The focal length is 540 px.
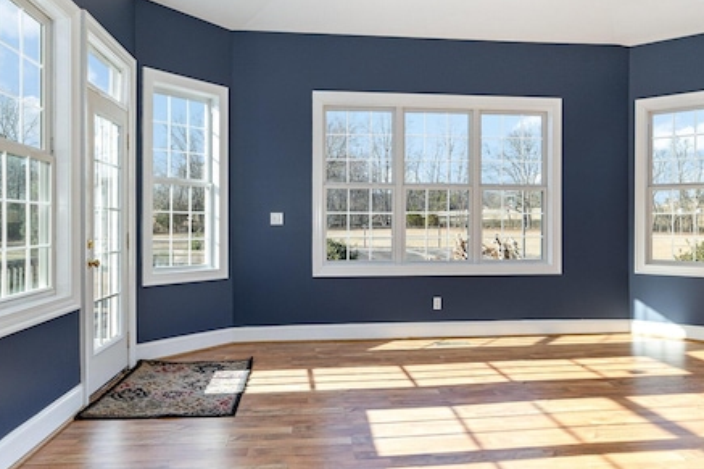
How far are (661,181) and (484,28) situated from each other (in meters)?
2.34

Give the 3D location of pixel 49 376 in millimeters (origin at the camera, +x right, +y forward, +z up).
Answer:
(-1654, 3016, -773)

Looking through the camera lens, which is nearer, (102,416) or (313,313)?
(102,416)

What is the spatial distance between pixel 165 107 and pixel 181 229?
106 centimetres

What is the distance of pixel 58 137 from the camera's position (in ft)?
10.4

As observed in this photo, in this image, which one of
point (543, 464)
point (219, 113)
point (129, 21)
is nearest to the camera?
point (543, 464)

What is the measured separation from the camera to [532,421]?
10.3 feet

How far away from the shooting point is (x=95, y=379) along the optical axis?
367cm

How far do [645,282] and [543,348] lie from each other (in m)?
1.45

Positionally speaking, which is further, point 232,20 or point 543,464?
point 232,20

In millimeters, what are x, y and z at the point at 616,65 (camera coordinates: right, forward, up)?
(2701, 5451, 1730)

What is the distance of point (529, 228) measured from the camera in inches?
219

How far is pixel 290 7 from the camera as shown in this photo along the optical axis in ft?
15.7

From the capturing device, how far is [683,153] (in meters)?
5.24

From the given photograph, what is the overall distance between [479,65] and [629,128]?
1671 millimetres

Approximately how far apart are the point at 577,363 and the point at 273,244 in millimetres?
2873

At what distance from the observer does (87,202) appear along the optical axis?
342 centimetres

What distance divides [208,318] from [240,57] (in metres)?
2.45

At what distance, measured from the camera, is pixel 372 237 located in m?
5.40

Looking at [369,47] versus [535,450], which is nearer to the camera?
[535,450]

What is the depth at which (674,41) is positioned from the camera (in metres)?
5.20

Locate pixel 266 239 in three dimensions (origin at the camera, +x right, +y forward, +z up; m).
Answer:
(-0.81, 5.20, -0.04)

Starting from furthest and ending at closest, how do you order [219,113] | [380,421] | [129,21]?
1. [219,113]
2. [129,21]
3. [380,421]
